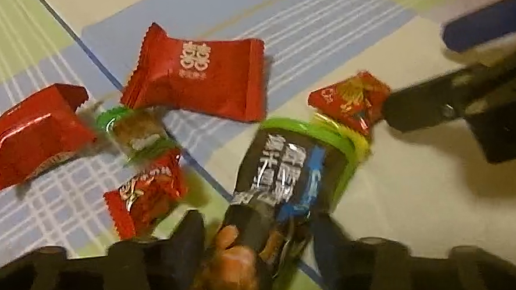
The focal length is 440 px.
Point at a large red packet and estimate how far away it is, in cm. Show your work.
Position in the image: (196, 80)
Edges: (136, 65), (267, 82)
Apparent span = √((267 - 136)² + (82 - 65)²) = 132 px
Physical span ≈ 6.6 cm
Distance from the camera = focal length · physical span / apparent span = 440 · 6.6 / 132 = 22.0 cm
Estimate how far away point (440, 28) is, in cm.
25.5
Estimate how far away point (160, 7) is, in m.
0.288
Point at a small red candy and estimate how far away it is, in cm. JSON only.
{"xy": [351, 100], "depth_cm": 19.6}
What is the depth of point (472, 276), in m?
0.078
